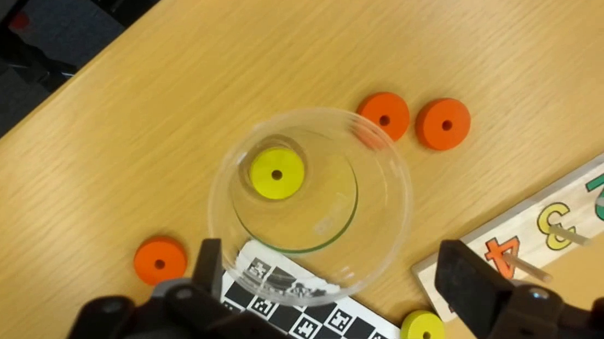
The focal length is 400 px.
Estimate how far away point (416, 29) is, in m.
0.273
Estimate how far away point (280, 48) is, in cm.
26.8
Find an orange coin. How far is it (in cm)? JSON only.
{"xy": [383, 109], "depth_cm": 27.5}
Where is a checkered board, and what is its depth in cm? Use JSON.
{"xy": [339, 320], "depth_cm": 31.6}
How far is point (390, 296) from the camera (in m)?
0.324
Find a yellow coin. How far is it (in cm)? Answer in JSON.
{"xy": [276, 171], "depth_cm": 27.9}
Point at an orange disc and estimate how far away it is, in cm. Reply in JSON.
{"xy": [444, 115], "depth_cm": 28.1}
